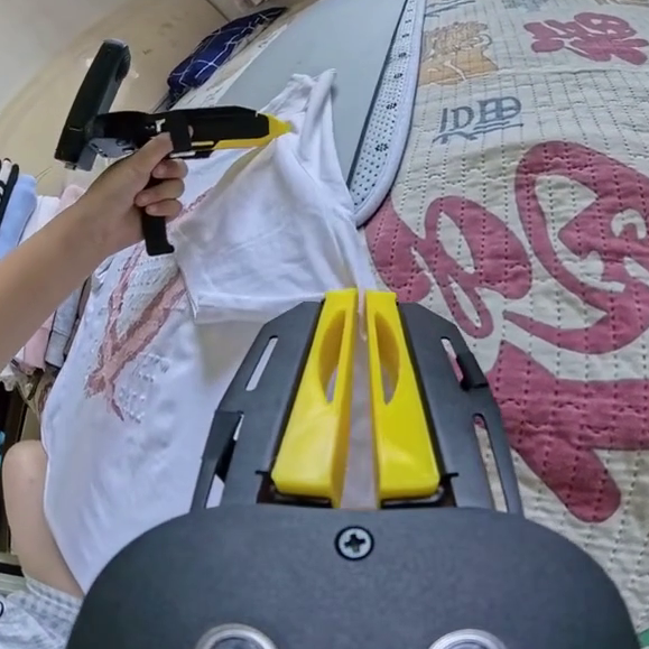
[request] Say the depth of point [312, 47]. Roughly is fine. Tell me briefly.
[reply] 707 mm or so.
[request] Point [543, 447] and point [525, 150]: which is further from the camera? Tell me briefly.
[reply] Probably point [525, 150].
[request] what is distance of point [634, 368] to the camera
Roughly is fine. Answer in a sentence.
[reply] Point [634, 368] sits about 150 mm away.
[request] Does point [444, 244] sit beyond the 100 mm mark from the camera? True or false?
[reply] true
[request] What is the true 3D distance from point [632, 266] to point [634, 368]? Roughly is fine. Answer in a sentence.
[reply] That's roughly 84 mm.
